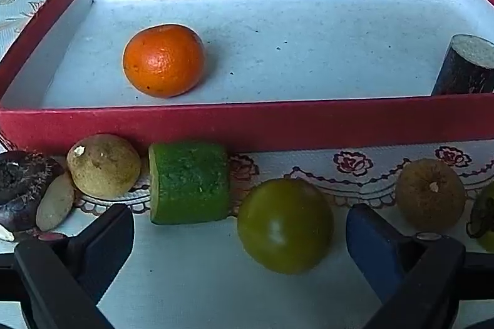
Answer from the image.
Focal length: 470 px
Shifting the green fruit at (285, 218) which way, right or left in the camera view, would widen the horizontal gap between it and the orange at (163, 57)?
right
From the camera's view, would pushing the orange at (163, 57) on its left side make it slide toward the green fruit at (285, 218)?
yes
